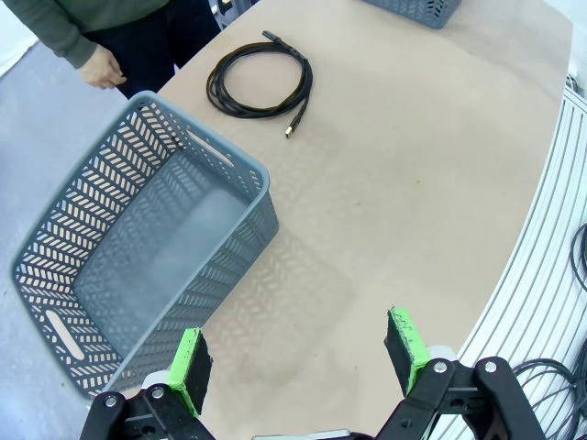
### From the camera, how far is the small metal-tipped plug at x=293, y=127? In mm, please. Reply in plain English.
The camera is separated from the small metal-tipped plug at x=293, y=127 by 444 mm.

### From the camera, how far is the surface at x=149, y=193? In mm, please. Reply in plain English.
The camera is separated from the surface at x=149, y=193 by 453 mm.

### From the camera, how far is the surface at x=435, y=28? In mm, please. Reply in plain English.
The camera is separated from the surface at x=435, y=28 by 484 mm.

### From the camera, how far is the surface at x=45, y=94? In mm, please. Reply in plain English.
The camera is separated from the surface at x=45, y=94 by 1663 mm.

### From the camera, how far is the surface at x=535, y=339? In mm, please. Reply in plain English.
The camera is separated from the surface at x=535, y=339 by 332 mm.

